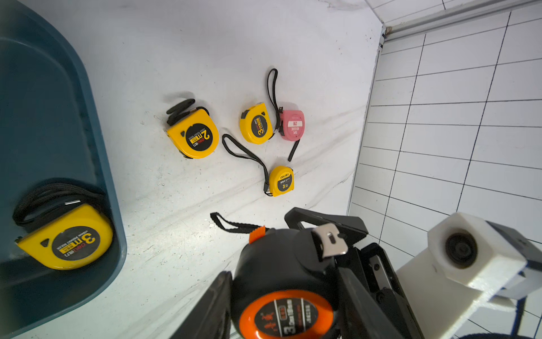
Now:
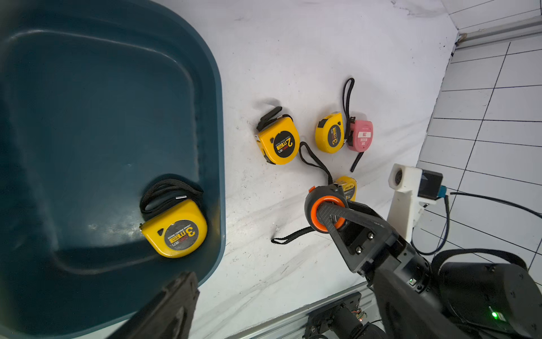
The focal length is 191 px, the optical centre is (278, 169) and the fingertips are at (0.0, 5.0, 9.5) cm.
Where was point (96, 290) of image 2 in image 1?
out of view
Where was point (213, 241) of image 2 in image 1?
[116, 249]
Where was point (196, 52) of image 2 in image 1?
[52, 39]
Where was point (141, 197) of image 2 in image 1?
[15, 207]
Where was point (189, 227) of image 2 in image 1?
[86, 233]
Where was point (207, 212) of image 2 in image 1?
[111, 215]
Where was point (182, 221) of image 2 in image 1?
[75, 228]
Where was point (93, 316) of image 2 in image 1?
out of view
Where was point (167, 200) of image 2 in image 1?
[56, 206]
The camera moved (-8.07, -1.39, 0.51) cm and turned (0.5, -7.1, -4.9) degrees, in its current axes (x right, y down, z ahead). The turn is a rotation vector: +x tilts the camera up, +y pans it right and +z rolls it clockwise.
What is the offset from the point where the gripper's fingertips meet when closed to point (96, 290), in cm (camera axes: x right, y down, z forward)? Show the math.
In image 1: out of view, so can't triangulate
Depth by eye ≈ 18.9 cm
Right of the camera ≈ -18.1 cm
Down from the camera ≈ 11.2 cm
Offset = (right, down, depth) - fingertips = (-18.1, 11.2, 18.9) - (0.0, 5.0, 9.5) = (-18.1, 6.2, 9.4) cm
Is that point where the fingertips would close? no
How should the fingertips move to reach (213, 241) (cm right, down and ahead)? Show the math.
In image 1: (116, 249)
Lens distortion: small
Corrected for the turn = (116, 249) rotated by (-0.5, 7.1, 4.9) degrees = (147, 232)
Disparity in x = 147 - 213 = -66 px
Pixels from centre = 147 - 278 = -131 px
Depth = (focal length * move right - pixels from centre * move ahead) / disparity = (191 * (-8.07) - (-131) * 0.51) / (-66) = (-1541.37 - (-66.81)) / (-66) = -1474.56 / (-66) = 22.3 cm
Right of the camera ≈ -7.6 cm
Down from the camera ≈ 7.8 cm
Offset = (right, down, depth) - fingertips = (-7.6, 7.8, 22.3) - (0.0, 5.0, 9.5) = (-7.6, 2.8, 12.8) cm
Is that point where the fingertips would close? no
